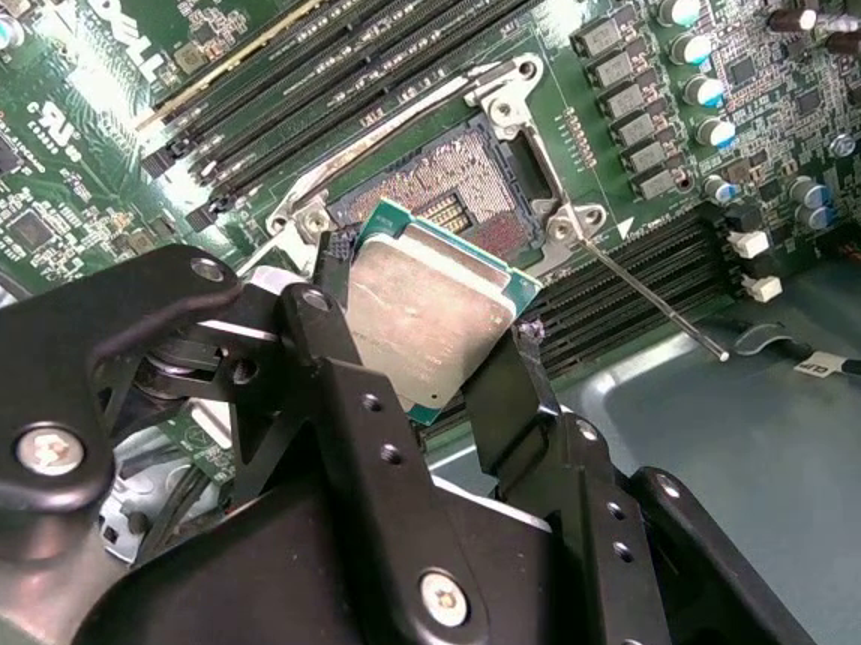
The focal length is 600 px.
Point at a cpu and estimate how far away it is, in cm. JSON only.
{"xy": [434, 321], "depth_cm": 14.9}
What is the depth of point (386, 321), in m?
0.149
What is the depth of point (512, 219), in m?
0.205
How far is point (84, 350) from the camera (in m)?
0.079
